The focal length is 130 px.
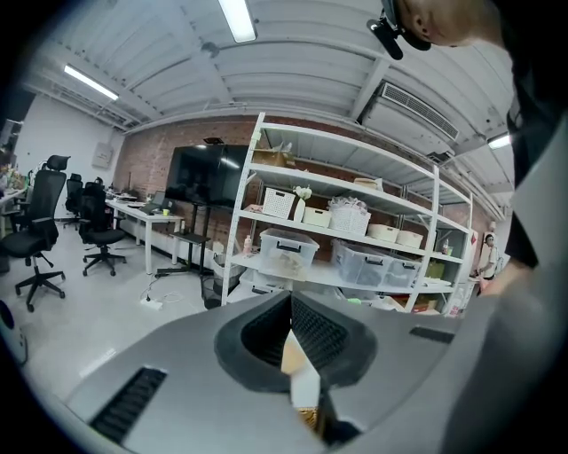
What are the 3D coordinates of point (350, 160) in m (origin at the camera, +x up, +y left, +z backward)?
(0.780, -0.752, -1.406)

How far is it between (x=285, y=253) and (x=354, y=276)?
25.18 inches

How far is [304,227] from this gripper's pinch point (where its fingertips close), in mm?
995

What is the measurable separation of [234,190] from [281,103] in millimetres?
1730

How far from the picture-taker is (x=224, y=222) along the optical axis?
1.783 m

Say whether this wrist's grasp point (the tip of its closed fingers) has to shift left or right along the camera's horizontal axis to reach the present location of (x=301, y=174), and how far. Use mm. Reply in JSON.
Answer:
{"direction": "right", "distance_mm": 116}

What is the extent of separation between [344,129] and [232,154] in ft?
5.389

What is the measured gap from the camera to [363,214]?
107.8cm

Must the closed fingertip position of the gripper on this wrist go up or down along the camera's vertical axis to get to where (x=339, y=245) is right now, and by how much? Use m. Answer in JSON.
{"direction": "down", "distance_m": 0.140}

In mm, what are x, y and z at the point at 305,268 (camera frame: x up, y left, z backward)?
(-305, -142, -954)

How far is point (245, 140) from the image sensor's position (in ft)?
5.667

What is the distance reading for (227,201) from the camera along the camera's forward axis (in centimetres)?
134.8

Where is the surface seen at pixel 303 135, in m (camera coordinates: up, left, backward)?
(0.870, -0.158, -1.122)

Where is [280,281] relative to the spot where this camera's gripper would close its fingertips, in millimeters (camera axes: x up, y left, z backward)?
(-525, 75, -1241)

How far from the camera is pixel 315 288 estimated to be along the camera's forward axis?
4.444ft

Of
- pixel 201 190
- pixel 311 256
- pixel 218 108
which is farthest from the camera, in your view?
pixel 218 108

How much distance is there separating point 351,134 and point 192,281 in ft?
9.907

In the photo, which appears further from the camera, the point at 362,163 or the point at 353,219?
the point at 362,163

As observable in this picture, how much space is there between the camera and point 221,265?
161.9 centimetres

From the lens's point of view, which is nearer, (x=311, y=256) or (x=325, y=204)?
(x=311, y=256)

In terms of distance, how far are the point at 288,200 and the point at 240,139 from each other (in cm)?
143.5

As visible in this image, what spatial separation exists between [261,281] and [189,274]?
3.657 feet

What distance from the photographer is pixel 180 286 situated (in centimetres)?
127.9

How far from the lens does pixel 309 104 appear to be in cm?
166.0

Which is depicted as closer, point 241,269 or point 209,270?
point 241,269

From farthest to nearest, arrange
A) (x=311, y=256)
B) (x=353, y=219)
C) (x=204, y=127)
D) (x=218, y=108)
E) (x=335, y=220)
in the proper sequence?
(x=204, y=127) → (x=218, y=108) → (x=335, y=220) → (x=353, y=219) → (x=311, y=256)

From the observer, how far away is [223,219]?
1.783m
